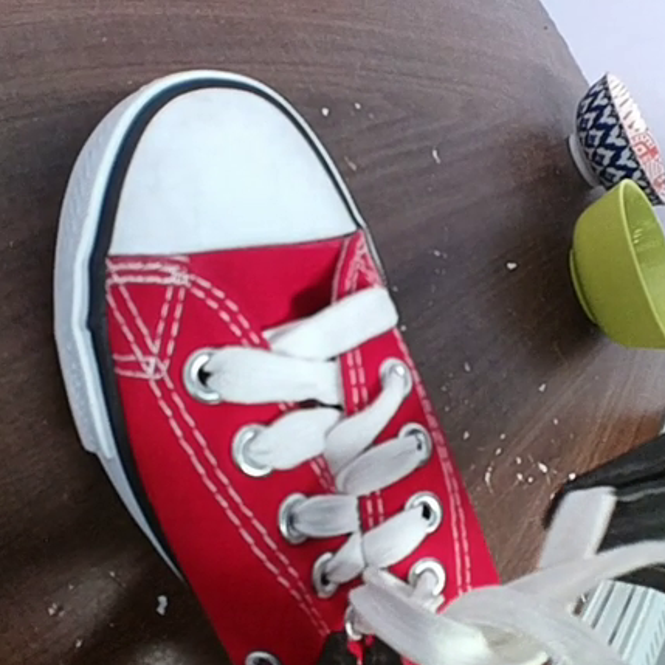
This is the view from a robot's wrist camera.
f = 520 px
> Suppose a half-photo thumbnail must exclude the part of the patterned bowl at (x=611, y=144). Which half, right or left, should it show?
left
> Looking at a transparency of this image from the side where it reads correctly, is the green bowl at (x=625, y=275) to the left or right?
right
